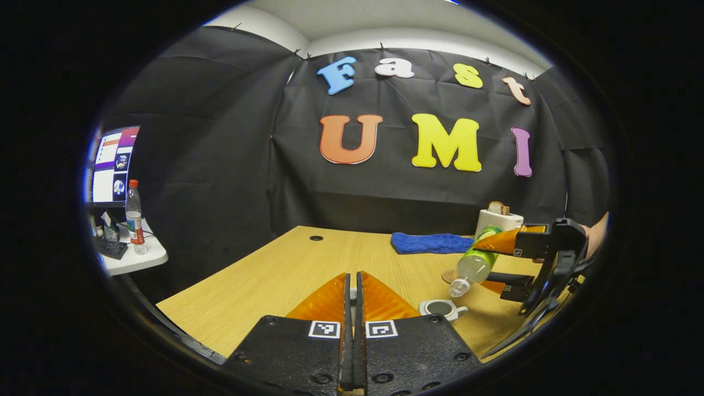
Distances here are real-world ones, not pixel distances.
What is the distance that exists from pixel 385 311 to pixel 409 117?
0.831 m

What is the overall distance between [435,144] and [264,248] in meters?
0.803

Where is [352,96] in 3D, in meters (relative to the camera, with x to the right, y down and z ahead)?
(0.004, -0.613, 0.758)

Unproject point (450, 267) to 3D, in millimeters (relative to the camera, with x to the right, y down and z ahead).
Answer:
(275, 215, 398)

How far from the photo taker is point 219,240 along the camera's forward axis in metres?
0.570

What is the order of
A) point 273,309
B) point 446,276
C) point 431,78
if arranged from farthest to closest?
point 431,78, point 446,276, point 273,309

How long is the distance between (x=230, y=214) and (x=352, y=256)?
567 millimetres

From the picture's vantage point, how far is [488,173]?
603 millimetres

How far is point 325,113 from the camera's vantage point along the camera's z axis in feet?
2.600

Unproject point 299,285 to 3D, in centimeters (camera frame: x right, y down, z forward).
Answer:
(-10.8, 19.9, 30.7)

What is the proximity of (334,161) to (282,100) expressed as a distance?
569 millimetres

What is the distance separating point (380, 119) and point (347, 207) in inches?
19.36

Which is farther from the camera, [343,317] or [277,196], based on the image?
[277,196]

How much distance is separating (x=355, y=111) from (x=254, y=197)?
68.4cm

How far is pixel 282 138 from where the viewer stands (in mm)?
809

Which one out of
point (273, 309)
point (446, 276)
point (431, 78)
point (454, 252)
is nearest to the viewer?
point (273, 309)

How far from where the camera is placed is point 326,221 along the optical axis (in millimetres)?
799

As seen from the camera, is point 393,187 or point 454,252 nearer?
point 454,252

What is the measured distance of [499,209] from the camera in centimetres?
49.2

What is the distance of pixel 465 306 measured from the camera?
0.222 metres

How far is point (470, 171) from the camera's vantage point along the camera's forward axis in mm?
631

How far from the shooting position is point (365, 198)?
746 mm

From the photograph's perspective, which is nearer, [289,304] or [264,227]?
[289,304]
